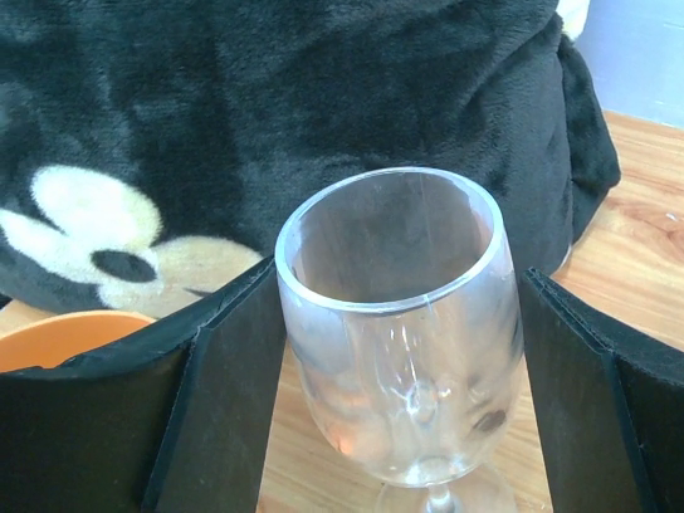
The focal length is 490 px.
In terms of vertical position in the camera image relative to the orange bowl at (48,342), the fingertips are further up.
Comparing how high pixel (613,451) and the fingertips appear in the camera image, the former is lower.
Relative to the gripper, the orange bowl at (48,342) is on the left.
